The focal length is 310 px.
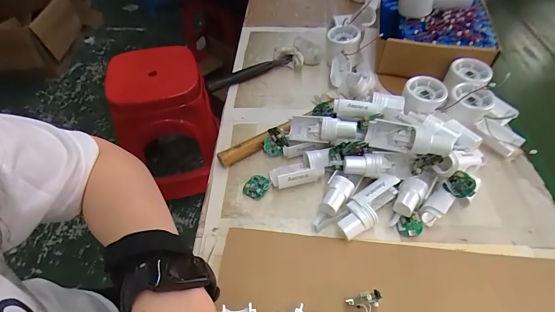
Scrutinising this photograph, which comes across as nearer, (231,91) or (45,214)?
(45,214)

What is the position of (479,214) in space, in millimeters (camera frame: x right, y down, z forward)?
(252, 73, 384)

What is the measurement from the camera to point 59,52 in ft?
6.119

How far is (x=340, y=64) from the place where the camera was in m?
0.549

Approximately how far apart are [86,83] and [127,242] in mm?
1852

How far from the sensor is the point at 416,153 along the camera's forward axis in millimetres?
362

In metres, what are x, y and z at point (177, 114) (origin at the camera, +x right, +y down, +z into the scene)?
(-0.299, -0.124, 0.924)

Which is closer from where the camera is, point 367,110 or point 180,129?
point 367,110

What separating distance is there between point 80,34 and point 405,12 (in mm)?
2129

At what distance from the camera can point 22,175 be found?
0.798ft

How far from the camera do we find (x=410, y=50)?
503 millimetres

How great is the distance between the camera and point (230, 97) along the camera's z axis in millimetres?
521

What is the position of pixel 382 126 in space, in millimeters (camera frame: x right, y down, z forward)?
(127, -36, 374)

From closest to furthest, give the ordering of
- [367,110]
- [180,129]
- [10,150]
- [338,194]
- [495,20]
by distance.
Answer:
[10,150], [338,194], [367,110], [180,129], [495,20]

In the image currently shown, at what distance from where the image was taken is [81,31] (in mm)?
1976

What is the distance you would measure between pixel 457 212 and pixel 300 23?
50.2 centimetres

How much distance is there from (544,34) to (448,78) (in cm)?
82.9

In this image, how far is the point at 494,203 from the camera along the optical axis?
394 millimetres

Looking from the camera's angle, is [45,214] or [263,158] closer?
[45,214]

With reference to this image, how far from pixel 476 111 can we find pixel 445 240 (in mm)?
198

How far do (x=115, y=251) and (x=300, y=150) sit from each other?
261 mm

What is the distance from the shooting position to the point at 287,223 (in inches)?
14.58

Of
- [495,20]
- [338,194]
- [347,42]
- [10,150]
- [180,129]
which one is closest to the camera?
[10,150]
